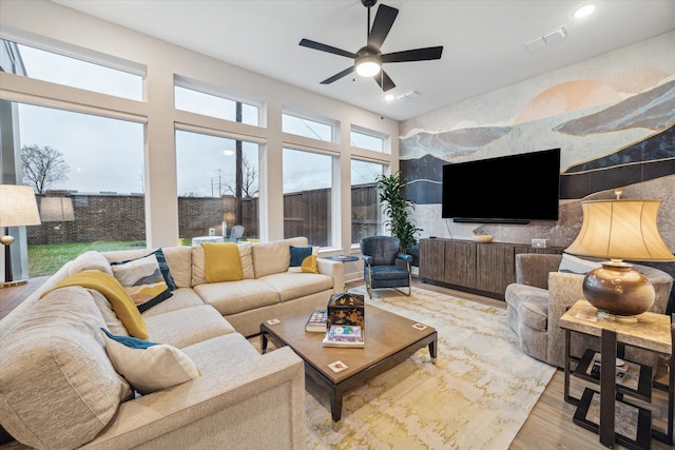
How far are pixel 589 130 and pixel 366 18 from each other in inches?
124

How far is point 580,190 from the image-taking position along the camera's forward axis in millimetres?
3586

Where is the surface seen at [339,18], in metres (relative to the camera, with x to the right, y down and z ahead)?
(0.02, -2.06, 2.73)

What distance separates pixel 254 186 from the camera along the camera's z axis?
4.04 meters

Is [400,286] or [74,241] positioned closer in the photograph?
[74,241]

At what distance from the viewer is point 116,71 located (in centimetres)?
302

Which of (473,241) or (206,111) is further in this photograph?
(473,241)

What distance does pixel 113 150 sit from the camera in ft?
9.89

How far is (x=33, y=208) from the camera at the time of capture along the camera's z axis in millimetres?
1957

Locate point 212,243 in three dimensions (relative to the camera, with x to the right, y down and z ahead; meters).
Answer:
(-1.43, 0.22, 3.15)

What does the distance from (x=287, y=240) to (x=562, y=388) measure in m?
3.08

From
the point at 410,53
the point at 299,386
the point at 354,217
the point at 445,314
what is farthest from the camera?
the point at 354,217

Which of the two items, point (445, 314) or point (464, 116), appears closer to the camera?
point (445, 314)

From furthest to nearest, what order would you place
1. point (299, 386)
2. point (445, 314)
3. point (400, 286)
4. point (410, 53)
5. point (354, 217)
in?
1. point (354, 217)
2. point (400, 286)
3. point (445, 314)
4. point (410, 53)
5. point (299, 386)

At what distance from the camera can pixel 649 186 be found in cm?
311

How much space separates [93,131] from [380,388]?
3716mm

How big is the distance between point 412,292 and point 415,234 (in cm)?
143

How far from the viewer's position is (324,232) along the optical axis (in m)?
4.99

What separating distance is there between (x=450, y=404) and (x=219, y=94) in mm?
4218

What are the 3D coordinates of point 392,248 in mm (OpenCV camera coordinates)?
(915, 384, 4543)

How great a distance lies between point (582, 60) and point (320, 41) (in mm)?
3355

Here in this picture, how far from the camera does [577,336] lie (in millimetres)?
2164

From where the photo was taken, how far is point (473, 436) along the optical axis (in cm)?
158
